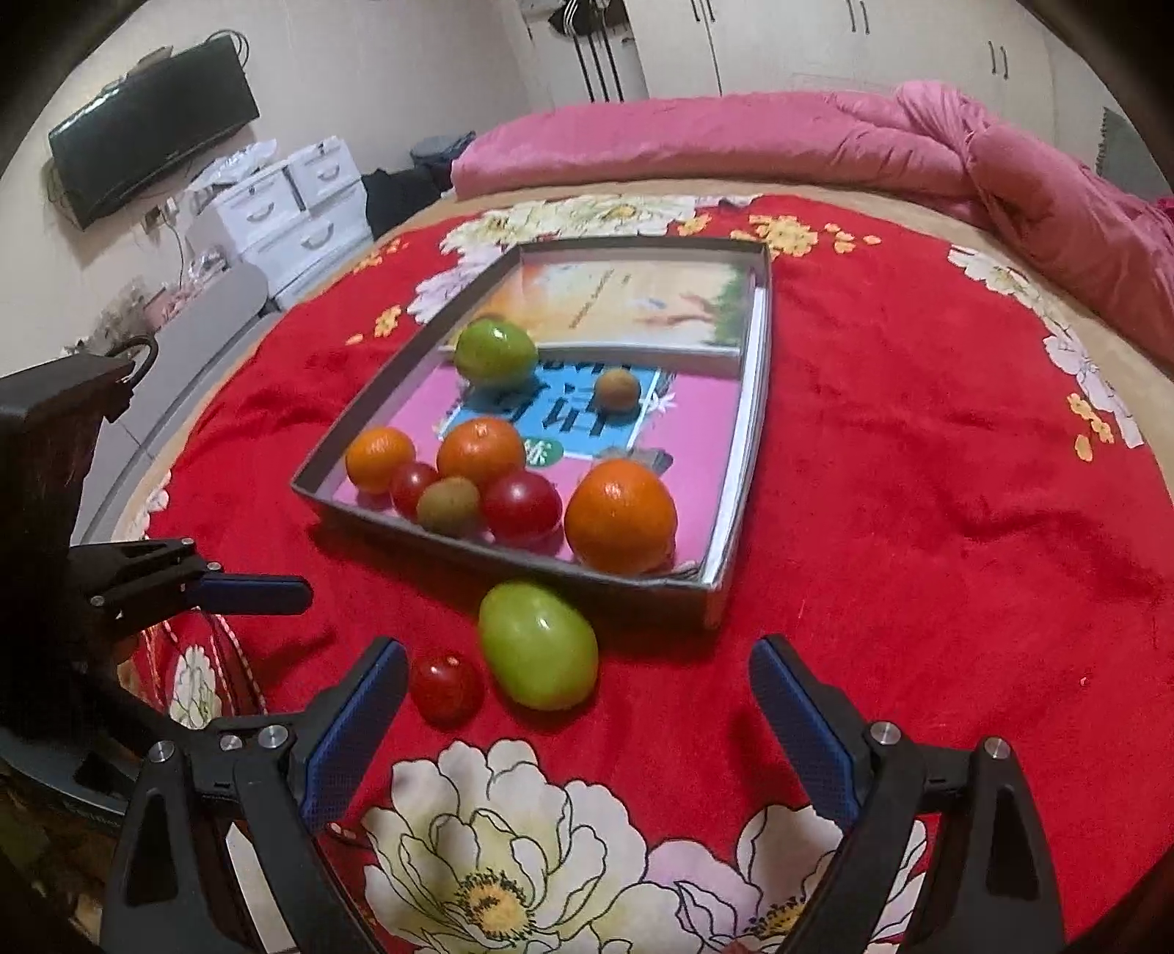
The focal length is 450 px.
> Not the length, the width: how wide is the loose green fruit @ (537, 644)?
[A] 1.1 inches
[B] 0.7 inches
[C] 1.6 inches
C
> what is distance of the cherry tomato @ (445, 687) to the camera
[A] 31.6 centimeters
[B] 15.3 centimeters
B
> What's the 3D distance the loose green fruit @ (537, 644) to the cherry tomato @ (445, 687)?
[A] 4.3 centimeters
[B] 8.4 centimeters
A
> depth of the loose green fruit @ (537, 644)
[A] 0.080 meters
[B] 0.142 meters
B
